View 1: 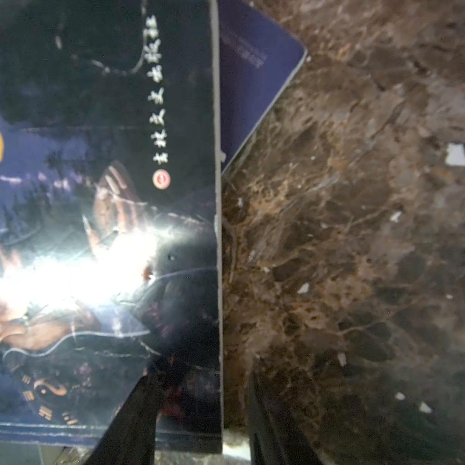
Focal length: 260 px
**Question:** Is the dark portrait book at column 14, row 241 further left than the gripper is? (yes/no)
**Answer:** Yes.

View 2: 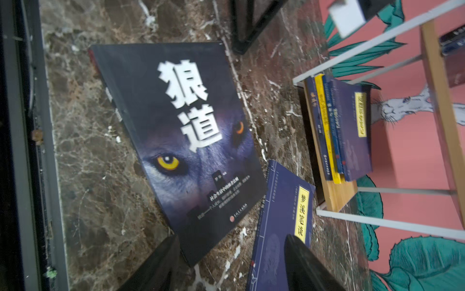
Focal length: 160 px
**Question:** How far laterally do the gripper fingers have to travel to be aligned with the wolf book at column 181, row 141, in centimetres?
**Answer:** Left: 5.0cm.

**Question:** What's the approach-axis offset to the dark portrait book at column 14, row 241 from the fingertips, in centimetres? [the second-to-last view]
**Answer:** 1.8cm.

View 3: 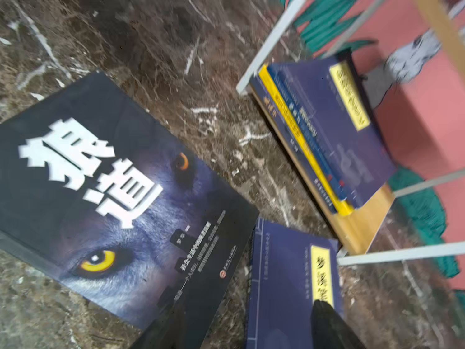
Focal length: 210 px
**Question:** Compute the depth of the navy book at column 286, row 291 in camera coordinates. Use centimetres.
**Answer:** 23.9cm.

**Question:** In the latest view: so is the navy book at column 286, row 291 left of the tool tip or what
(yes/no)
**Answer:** No.

